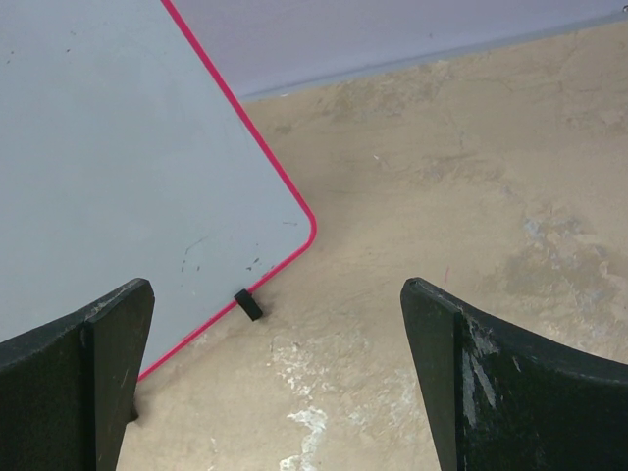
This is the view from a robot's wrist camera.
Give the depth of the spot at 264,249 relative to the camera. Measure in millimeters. It's about 392 millimeters away.
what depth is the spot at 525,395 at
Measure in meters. Roughly 0.080 meters from the viewpoint.
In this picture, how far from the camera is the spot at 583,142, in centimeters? About 41.9 centimeters from the camera.
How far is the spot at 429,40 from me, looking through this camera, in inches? 22.0 inches or so.
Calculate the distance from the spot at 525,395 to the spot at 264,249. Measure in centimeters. Approximately 32.4 centimeters.
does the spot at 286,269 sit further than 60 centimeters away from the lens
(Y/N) N
